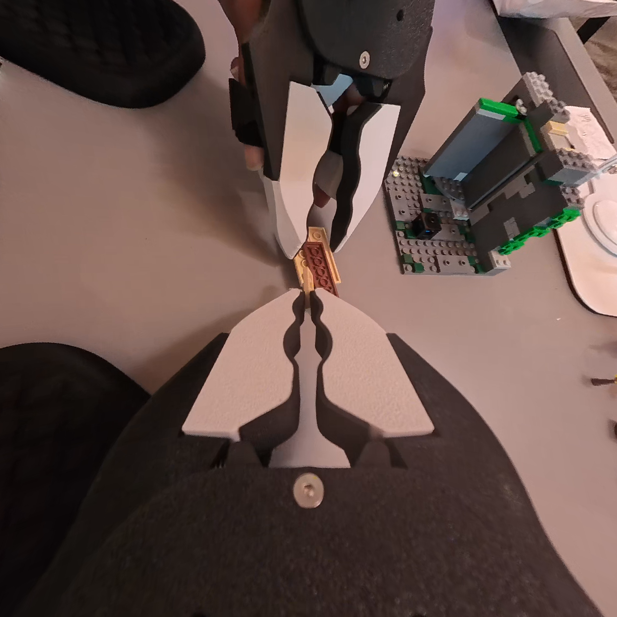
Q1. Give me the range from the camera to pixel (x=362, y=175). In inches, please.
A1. 6.2 inches, roughly.

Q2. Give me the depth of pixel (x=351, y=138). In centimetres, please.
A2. Depth: 14.7 centimetres.

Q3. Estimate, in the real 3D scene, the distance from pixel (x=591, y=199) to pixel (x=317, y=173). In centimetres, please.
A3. Roughly 33.9 centimetres in a straight line.

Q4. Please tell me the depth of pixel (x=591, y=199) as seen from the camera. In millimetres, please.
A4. Pixel (x=591, y=199) sits about 299 millimetres away.

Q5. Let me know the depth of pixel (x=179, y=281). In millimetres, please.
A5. It's 171 millimetres away.

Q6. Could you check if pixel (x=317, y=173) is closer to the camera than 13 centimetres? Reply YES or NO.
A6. NO

